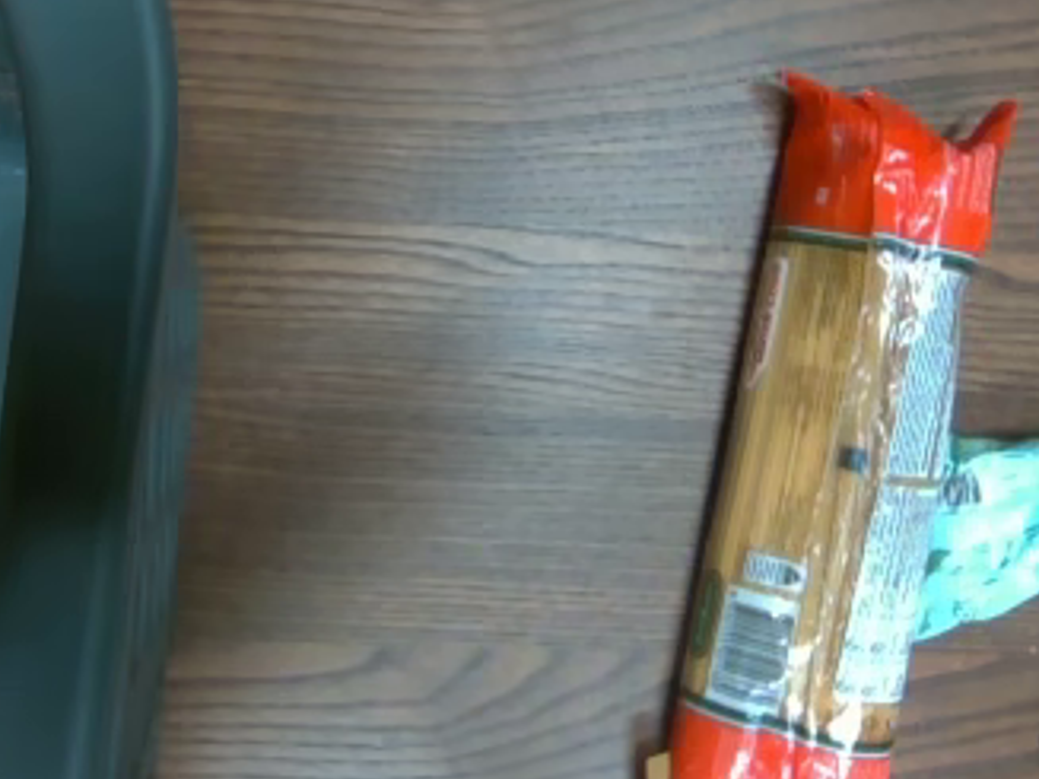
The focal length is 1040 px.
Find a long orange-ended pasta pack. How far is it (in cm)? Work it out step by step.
Position in the image: (770, 777)
Edge pixels: (722, 464), (934, 504)
Apparent span = sqrt((934 - 722)^2 + (504 - 464)^2) = 216 px
Physical span ≈ 7.5 cm
Distance = focal length * physical span / apparent span = 1040 * 7.5 / 216 = 36.1 cm
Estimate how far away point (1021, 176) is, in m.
0.418
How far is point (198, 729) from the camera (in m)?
0.395
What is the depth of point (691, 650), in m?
0.396
